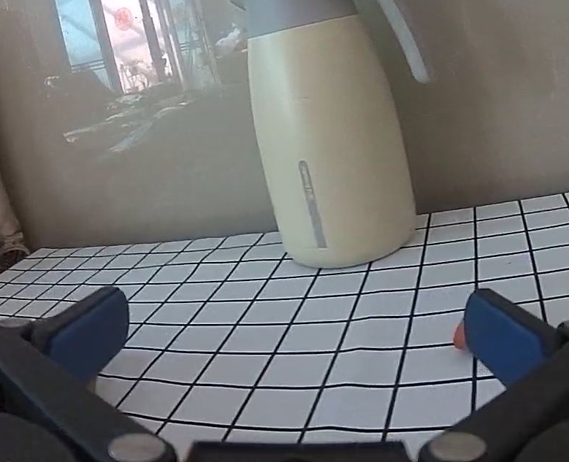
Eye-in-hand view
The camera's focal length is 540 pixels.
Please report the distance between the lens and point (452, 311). 37.3 cm
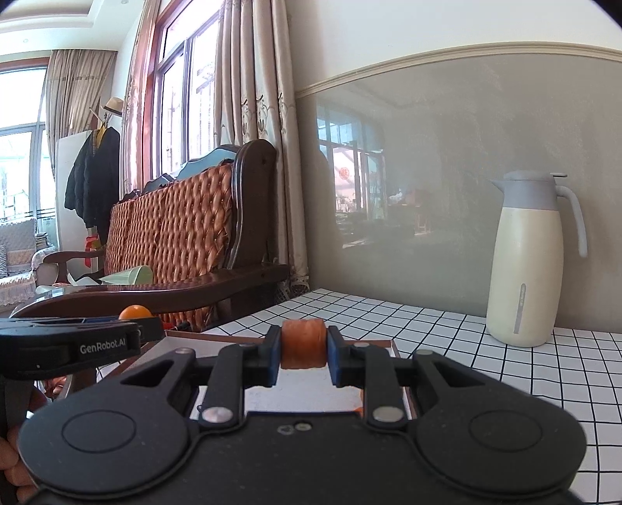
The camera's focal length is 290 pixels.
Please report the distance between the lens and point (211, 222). 73.7 cm
